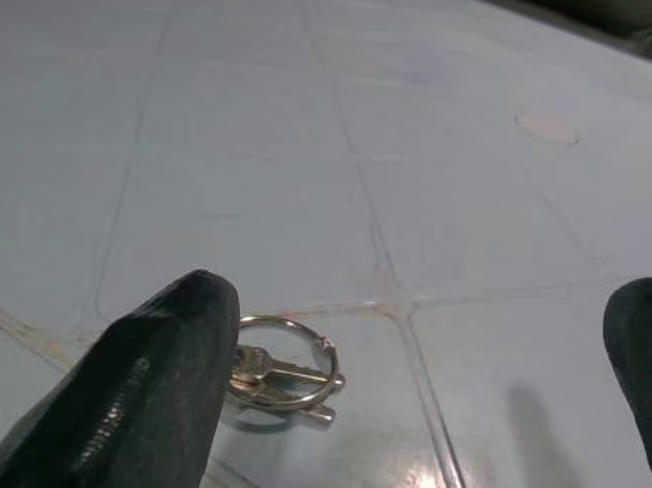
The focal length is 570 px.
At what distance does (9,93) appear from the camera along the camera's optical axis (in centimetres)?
29.3

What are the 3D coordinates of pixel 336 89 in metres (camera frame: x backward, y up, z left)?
(-0.393, 0.105, -0.007)

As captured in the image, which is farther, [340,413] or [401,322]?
[401,322]

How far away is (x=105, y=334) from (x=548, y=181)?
0.32m

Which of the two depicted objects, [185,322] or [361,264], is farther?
[361,264]

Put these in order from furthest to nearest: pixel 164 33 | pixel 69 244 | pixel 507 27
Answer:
pixel 507 27 → pixel 164 33 → pixel 69 244

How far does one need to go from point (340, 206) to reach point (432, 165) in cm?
8.4

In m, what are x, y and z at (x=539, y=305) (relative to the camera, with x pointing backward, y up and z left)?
(-0.239, -0.027, -0.092)

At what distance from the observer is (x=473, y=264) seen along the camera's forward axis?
0.25m

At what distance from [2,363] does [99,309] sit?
3.2 cm

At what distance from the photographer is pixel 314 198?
0.893 feet

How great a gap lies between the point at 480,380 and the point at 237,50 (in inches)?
12.18

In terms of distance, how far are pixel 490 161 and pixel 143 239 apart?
0.717ft

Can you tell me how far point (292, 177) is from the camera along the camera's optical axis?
28.4cm

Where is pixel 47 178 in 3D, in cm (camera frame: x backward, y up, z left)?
(-24.3, 2.6, 11.3)

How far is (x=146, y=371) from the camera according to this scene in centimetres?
6.7

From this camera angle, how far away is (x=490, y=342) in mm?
213

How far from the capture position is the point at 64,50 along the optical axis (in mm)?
349

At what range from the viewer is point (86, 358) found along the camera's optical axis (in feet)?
0.23

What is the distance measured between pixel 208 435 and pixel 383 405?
0.327 feet

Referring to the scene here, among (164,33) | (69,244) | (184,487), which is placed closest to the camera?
(184,487)

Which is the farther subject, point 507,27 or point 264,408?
point 507,27

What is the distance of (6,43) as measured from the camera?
0.34 metres
